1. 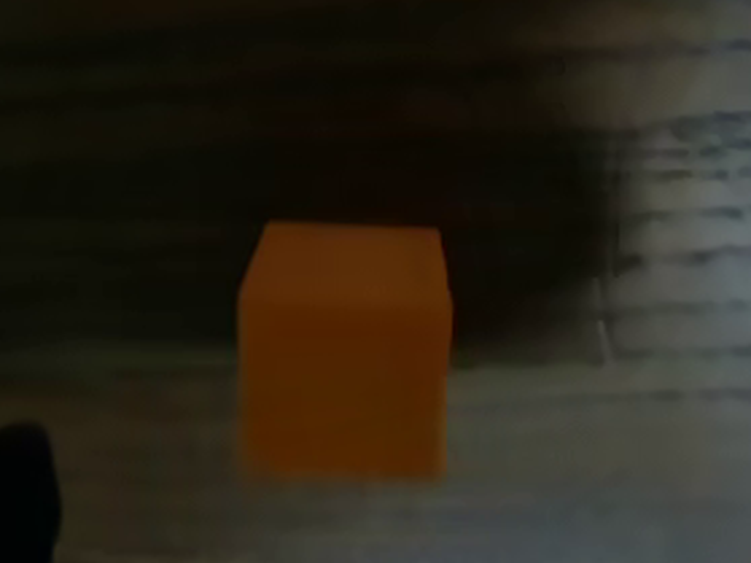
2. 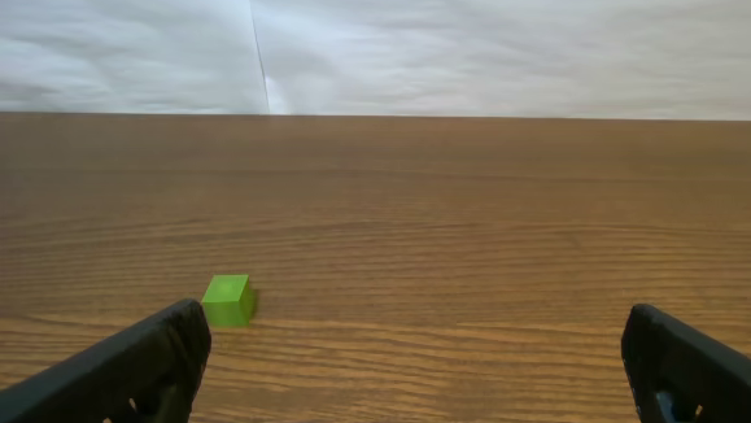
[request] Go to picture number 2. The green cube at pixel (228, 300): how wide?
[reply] About 3.6 centimetres across.
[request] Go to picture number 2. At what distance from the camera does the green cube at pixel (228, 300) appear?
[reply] 29.2 centimetres or so.
